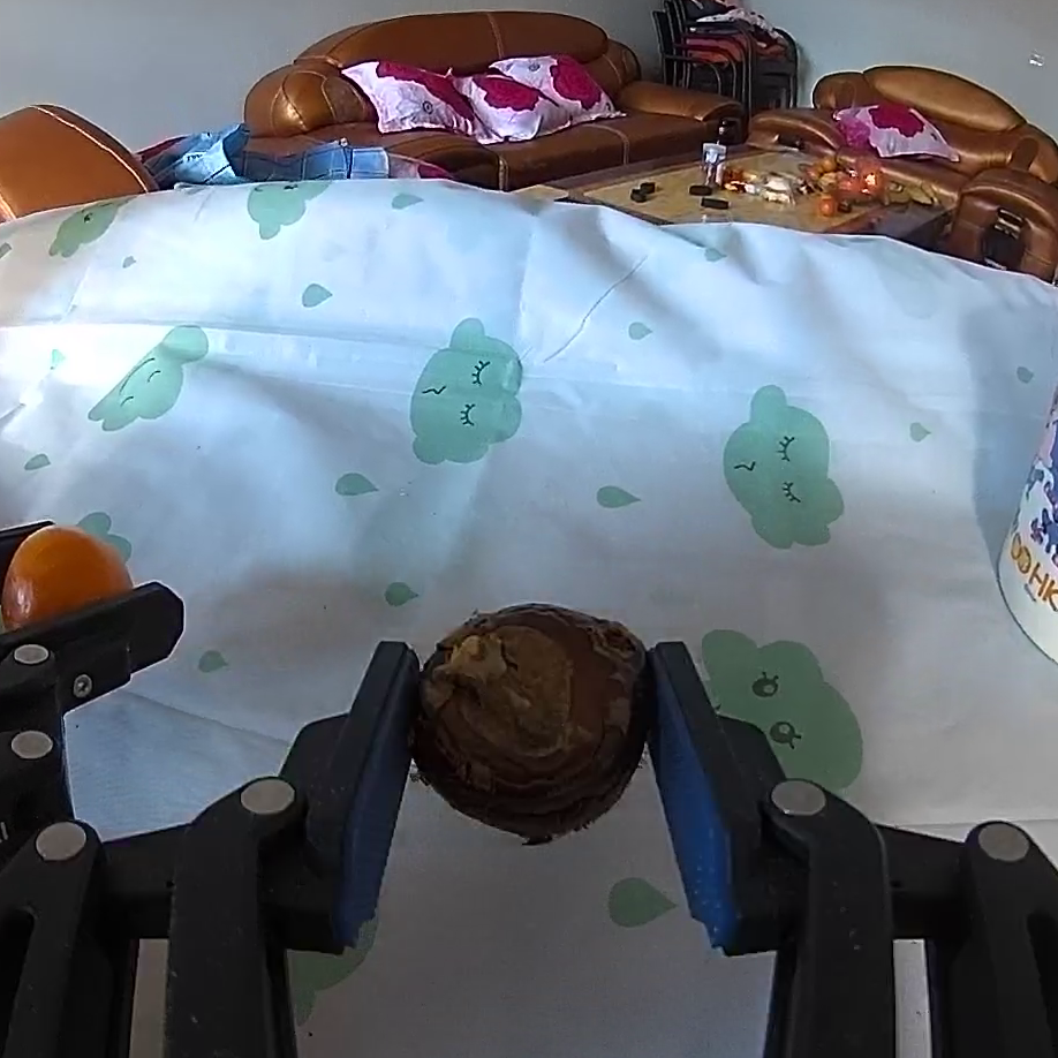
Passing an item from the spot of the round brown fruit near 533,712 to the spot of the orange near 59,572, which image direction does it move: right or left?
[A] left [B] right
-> [A]
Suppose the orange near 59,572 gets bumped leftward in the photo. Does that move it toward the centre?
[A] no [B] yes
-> [A]
